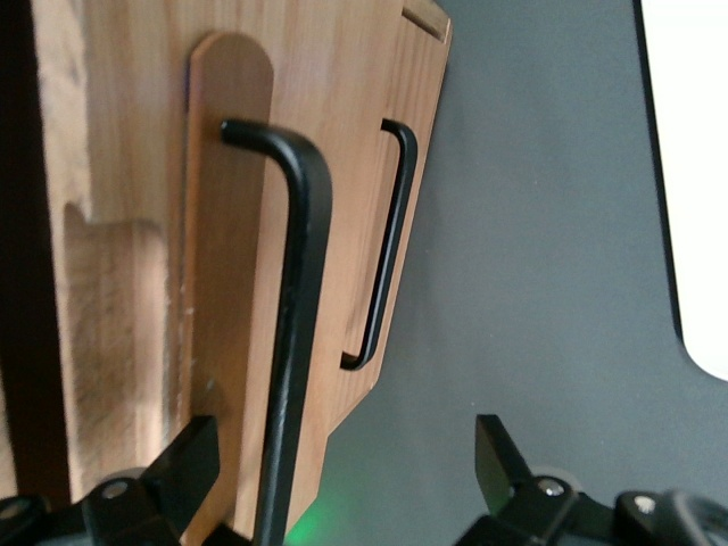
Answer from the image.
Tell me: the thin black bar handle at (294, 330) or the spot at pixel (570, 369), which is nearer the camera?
The thin black bar handle at (294, 330).
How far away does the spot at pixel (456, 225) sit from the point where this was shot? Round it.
0.39 metres.
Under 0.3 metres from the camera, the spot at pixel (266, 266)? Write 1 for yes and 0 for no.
1
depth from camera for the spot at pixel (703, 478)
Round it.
0.35 metres.
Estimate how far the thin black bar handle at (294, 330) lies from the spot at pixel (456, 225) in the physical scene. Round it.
0.28 metres.
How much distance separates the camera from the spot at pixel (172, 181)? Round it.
0.13 metres.
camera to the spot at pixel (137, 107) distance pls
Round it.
0.11 metres.
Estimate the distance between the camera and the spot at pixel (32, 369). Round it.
0.14 metres.
